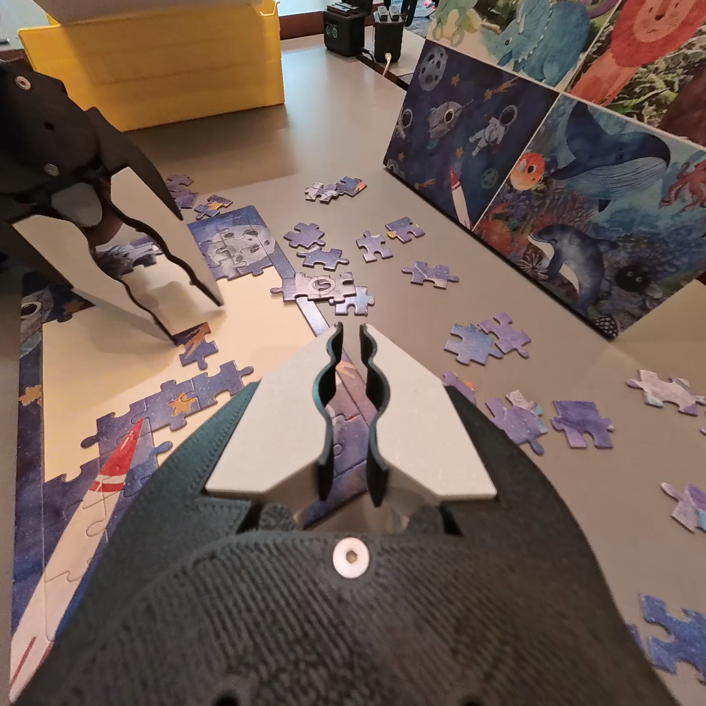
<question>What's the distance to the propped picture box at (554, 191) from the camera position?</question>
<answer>0.234 metres</answer>
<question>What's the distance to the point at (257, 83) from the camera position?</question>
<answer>0.416 metres</answer>
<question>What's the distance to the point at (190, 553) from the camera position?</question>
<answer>0.054 metres</answer>
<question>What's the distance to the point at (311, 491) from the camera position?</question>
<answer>0.071 metres</answer>
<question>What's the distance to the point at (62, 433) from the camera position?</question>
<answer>0.193 metres</answer>
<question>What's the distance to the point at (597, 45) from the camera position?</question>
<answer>0.198 metres</answer>
